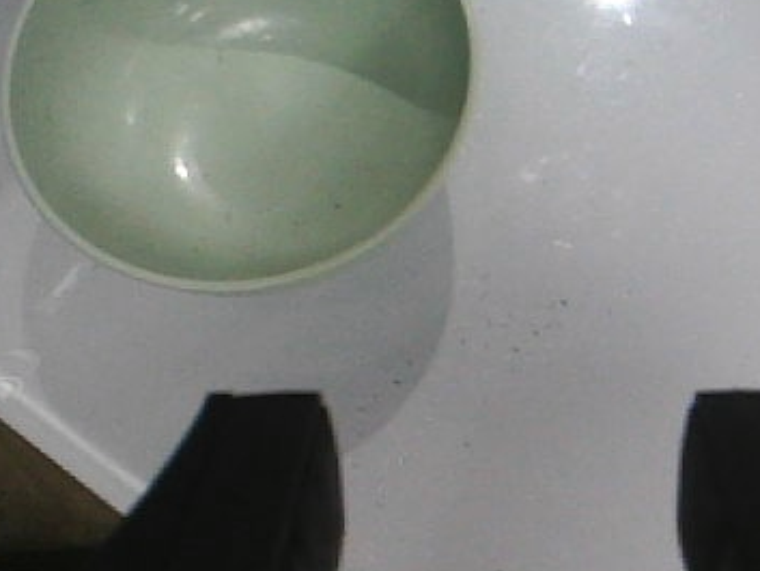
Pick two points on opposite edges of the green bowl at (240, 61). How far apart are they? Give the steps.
Actual size ~ 12.9 cm
Edges: (5, 77), (468, 77)
Apparent size = 468 - 5 = 463 px
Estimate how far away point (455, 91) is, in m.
0.31
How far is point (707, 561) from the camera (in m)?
0.10
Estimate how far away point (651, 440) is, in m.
0.32
